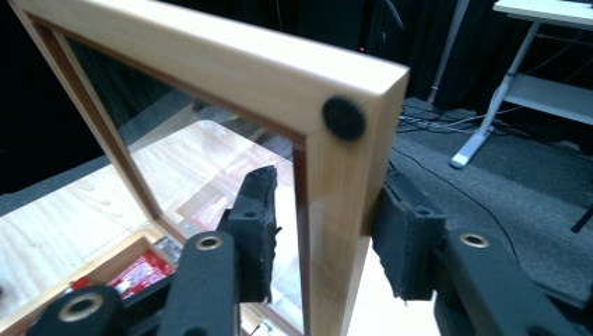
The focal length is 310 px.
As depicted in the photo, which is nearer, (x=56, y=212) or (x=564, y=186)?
(x=56, y=212)

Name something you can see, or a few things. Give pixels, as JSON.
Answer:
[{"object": "black felt bumper", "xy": [343, 118]}]

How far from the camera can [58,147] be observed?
1.128 metres

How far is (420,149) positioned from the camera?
1626 mm

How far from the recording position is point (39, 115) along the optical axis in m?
1.031

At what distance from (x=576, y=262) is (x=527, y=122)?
884 millimetres

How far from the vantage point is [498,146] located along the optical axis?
5.427ft

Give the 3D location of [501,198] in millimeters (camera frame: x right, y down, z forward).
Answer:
(920, 135, 1352)

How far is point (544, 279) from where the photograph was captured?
105.3 centimetres

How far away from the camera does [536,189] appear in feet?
4.581

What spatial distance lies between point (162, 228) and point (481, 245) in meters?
0.304

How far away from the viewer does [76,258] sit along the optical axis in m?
0.365

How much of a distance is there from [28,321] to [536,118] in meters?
2.127

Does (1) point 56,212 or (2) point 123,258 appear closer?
(2) point 123,258

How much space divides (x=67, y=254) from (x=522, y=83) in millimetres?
1854

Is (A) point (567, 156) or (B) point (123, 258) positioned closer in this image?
(B) point (123, 258)

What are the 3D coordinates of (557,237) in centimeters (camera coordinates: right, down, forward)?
(103.1, 27.4, 119.0)

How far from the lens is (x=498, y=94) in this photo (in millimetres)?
1528
